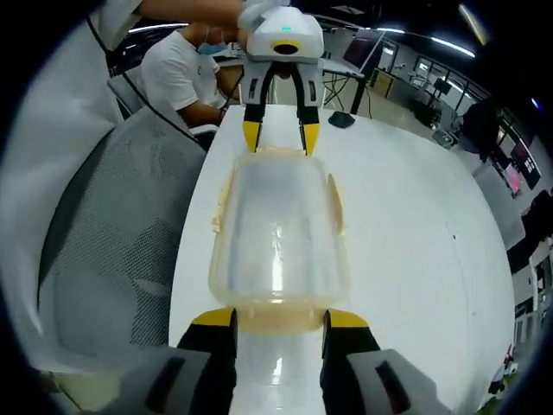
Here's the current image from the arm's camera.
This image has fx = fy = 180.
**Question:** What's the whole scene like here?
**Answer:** A wide, fisheye view shows a white table with a see-through plastic container between two black and yellow grippers. A grey mesh chair stands to the left, and a person in a white top and a face mask sits behind it. The rest of the room looks like an office with desks and bright strip lights on a dark ceiling.

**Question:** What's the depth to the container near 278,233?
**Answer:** 20.7 cm

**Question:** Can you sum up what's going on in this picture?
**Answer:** Two grippers with yellow-tipped fingers are at opposite ends of a clear plastic container on a white table in an office.

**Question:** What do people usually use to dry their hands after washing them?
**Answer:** A towel

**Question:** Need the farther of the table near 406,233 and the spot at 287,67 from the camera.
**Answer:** the table near 406,233

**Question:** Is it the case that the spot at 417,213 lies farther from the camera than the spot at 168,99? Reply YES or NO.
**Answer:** NO

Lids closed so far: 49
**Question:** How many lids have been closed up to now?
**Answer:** 49 lids

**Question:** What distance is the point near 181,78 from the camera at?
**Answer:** 43.5 cm

